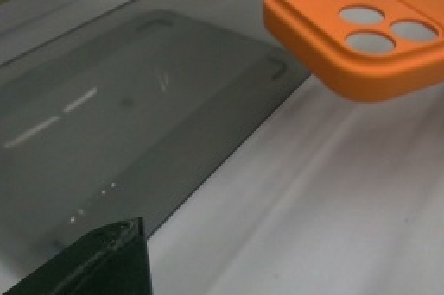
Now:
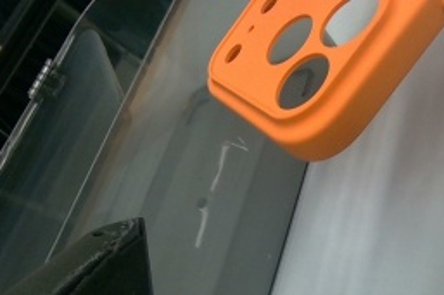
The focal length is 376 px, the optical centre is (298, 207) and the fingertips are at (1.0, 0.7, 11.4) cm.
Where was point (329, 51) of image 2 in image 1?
[396, 38]
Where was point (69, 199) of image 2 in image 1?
out of view
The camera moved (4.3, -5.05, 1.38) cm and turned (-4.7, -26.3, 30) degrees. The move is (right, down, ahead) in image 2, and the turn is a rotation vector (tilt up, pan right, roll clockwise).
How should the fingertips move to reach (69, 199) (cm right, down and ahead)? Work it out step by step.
Same point in image 1: out of view, so can't triangulate
Depth by eye ≈ 27.3 cm
Right of the camera ≈ -16.8 cm
Down from the camera ≈ -0.6 cm
Offset = (right, down, depth) - fingertips = (-16.8, -0.6, 27.3) - (1.0, 0.7, 11.4) = (-17.8, -1.3, 15.9) cm
If I closed now, would that point be between the fingertips? no
